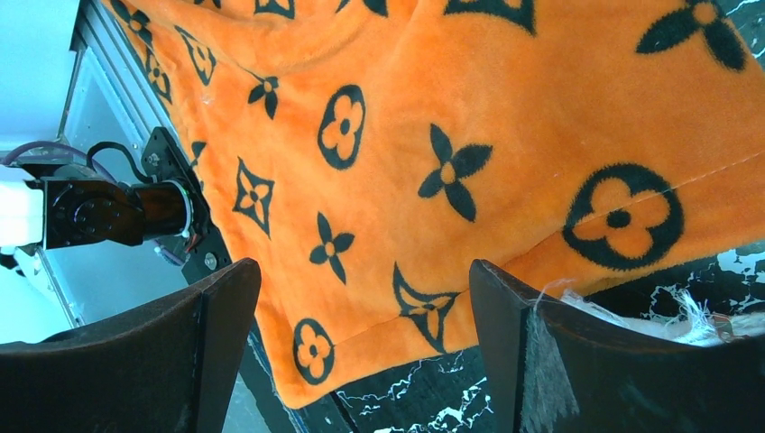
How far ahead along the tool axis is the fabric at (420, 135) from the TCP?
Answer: 10.5 centimetres
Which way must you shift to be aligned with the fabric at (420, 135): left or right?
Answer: right
